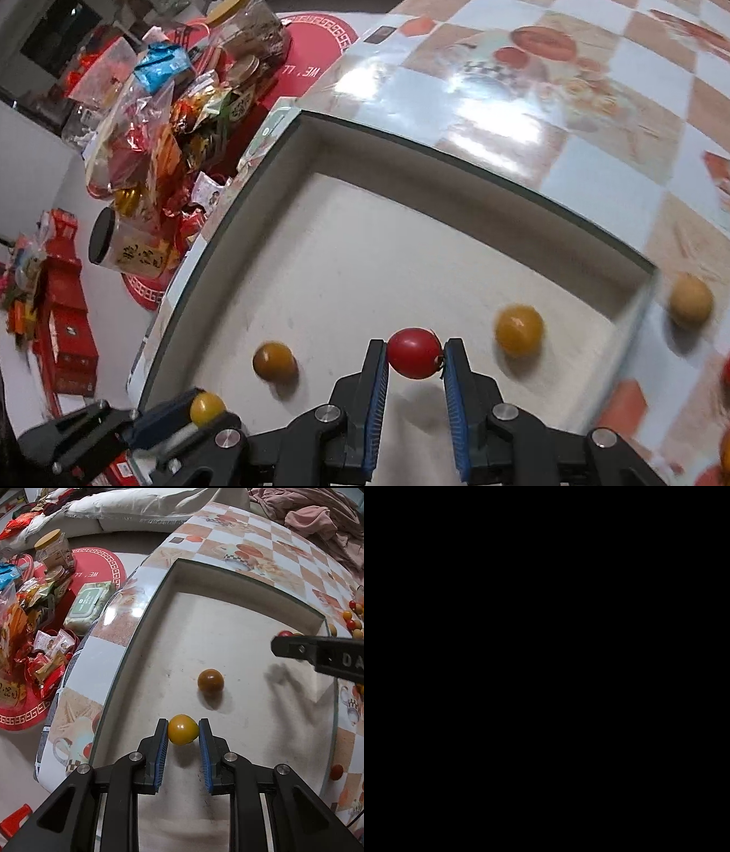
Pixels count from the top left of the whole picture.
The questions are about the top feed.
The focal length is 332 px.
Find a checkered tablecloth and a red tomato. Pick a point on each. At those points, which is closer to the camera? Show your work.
Checkered tablecloth: pixel (610, 78), depth ~ 17.0 cm
Red tomato: pixel (414, 352), depth ~ 11.1 cm
Depths: 11.1 < 17.0
Answer: red tomato
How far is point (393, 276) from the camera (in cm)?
17.1
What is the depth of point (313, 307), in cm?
17.7
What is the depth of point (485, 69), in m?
0.195
